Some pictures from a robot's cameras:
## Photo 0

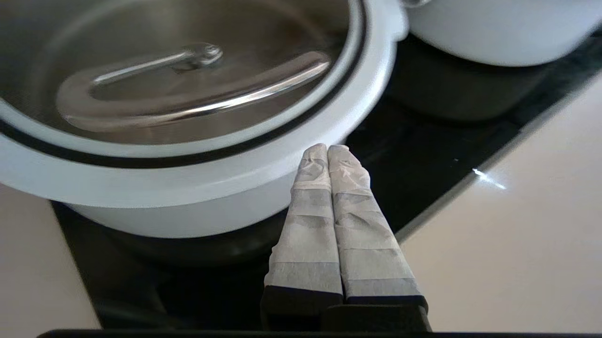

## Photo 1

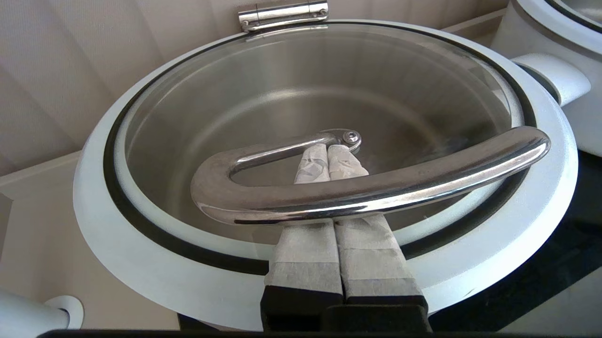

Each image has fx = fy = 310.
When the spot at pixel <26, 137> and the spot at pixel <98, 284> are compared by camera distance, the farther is the spot at pixel <26, 137>.
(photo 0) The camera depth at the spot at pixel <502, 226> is 33.2 centimeters.
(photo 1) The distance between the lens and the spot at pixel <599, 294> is 29.1 centimeters.
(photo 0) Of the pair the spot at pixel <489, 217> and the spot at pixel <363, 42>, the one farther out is the spot at pixel <489, 217>.
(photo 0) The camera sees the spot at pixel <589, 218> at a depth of 35.0 centimeters.
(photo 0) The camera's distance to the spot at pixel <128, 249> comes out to 25.8 centimeters.
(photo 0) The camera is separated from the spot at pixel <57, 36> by 29.8 centimeters.
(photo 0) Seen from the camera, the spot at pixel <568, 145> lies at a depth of 39.6 centimeters.
